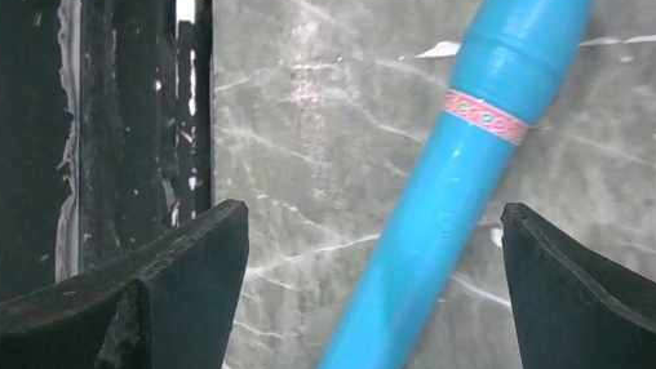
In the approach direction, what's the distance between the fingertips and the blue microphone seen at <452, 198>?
0.044 m
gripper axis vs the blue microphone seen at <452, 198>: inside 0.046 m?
nope
